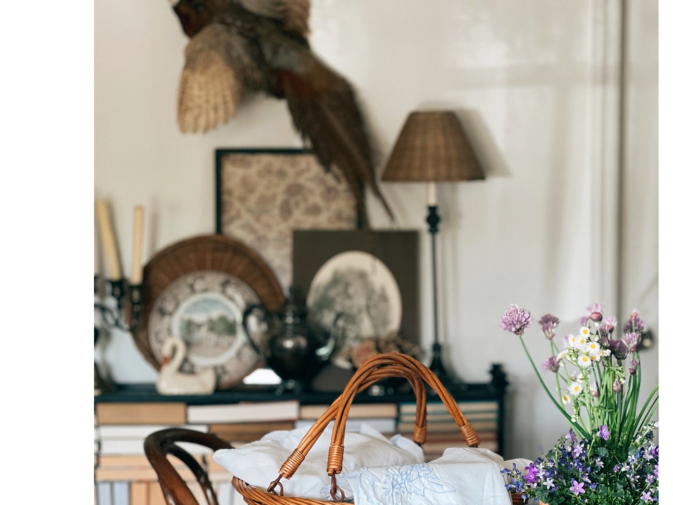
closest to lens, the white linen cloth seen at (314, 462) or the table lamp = The white linen cloth.
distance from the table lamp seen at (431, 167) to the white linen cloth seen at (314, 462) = 4.8 feet.
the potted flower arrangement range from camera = 6.4 feet.
